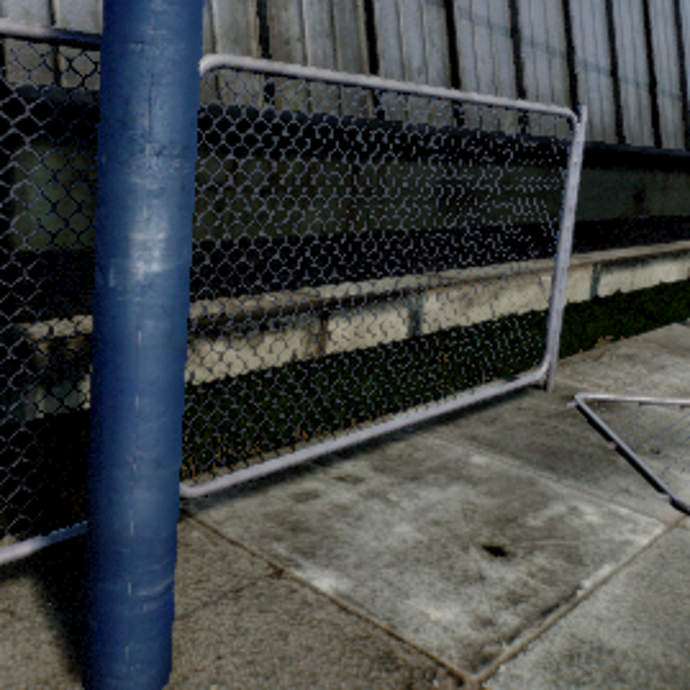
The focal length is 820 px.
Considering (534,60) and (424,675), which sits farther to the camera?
(534,60)

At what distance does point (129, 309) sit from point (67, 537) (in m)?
1.41

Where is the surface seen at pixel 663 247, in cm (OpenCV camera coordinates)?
(499, -158, 1281)

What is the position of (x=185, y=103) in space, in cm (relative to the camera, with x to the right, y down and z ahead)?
(-47, -72, 237)

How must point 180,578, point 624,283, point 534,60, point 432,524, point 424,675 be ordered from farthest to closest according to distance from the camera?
point 624,283, point 534,60, point 432,524, point 180,578, point 424,675

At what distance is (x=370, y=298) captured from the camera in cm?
731

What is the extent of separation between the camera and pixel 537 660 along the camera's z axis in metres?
3.21

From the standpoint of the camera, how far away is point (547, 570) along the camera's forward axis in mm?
3861

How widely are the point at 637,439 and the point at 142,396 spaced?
13.4 feet

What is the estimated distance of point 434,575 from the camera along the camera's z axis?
3736 millimetres

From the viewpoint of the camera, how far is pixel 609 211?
12.5m

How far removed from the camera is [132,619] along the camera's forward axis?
2.73m

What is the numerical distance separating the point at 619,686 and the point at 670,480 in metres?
2.09

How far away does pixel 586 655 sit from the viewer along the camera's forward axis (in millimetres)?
3270

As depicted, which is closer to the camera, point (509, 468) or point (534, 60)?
point (509, 468)

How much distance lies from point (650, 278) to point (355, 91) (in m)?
6.31

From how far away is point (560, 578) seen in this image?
3.80 metres

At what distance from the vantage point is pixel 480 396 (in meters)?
5.72

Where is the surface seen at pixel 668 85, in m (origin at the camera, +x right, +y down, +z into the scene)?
(5.58, -4.51, 13.81)

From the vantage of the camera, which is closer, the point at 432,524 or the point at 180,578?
the point at 180,578

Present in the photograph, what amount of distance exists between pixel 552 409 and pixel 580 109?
7.33 feet

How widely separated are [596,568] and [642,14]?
1182cm

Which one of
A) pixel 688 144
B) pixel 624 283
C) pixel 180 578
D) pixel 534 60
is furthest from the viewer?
pixel 688 144
